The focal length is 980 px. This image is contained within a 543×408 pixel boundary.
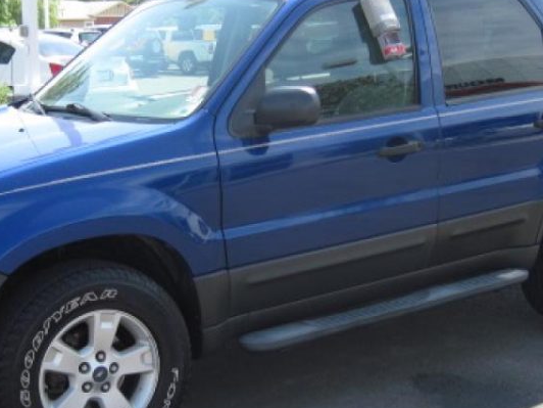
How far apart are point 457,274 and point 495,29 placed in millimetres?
1279

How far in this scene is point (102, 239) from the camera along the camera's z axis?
395cm

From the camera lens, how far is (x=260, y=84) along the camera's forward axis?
4.26 m

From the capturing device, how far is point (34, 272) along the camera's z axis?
379 cm

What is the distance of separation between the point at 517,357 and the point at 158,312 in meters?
2.21

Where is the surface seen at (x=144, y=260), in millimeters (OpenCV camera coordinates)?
(-536, 237, 4128)

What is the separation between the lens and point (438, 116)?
4.78 metres

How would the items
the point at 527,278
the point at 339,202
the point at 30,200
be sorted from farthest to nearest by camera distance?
the point at 527,278 → the point at 339,202 → the point at 30,200

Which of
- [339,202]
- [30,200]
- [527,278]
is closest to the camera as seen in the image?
[30,200]

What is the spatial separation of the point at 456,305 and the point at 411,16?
6.91 feet

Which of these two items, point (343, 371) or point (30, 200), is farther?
point (343, 371)

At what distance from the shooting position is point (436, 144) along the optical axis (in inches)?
187

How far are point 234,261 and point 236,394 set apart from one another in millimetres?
891

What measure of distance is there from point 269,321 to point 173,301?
0.55 metres

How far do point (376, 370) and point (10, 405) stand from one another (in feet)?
6.83

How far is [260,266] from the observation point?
4.23 m

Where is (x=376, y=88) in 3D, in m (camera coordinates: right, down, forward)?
(0.49, -0.54, 4.65)

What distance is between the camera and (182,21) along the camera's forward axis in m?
4.82

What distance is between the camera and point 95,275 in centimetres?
376

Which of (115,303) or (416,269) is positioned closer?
(115,303)

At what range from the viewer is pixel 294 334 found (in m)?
4.29

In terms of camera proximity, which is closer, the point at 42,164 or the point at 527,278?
the point at 42,164

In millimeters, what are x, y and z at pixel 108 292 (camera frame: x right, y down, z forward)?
(-627, 342, 3762)
